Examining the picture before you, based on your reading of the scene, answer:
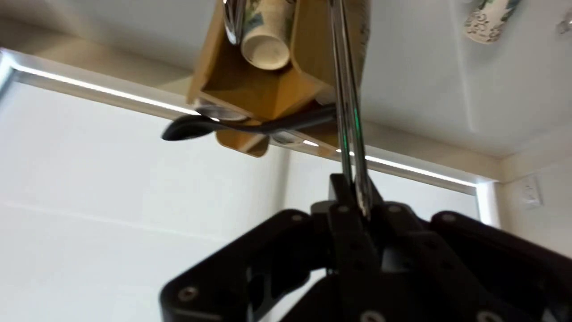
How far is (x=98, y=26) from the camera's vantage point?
3.005 feet

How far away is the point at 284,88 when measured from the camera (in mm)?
436

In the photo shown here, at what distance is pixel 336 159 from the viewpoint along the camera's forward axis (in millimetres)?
1183

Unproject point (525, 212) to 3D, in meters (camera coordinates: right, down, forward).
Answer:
(0.874, 0.185, 1.209)

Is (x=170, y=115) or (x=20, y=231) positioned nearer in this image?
(x=20, y=231)

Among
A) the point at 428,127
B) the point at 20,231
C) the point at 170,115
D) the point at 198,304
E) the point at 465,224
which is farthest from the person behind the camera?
the point at 428,127

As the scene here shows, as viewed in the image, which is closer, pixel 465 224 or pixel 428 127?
pixel 465 224

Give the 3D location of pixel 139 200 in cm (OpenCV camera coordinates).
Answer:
(-43.9, 11.2, 96.6)

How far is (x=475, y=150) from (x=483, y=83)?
0.411 meters

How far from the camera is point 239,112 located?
42.6 cm

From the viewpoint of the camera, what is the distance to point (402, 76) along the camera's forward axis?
3.194 ft

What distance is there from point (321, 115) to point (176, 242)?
2.420 feet

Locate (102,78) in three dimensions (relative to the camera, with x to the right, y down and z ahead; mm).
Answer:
(-545, -245, 961)

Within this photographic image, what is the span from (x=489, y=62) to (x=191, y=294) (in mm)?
1032

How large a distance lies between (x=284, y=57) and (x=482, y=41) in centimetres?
56.8

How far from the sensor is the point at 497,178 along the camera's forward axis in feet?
4.247

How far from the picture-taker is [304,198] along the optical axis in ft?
3.687

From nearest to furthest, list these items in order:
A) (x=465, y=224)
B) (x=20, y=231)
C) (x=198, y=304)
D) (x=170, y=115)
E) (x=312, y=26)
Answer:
(x=198, y=304), (x=465, y=224), (x=312, y=26), (x=20, y=231), (x=170, y=115)

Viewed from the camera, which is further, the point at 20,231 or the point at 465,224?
the point at 20,231

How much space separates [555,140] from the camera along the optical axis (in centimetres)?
113.7

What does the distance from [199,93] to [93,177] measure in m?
0.731

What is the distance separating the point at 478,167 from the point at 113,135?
1.310m

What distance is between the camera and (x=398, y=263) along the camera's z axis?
0.351ft
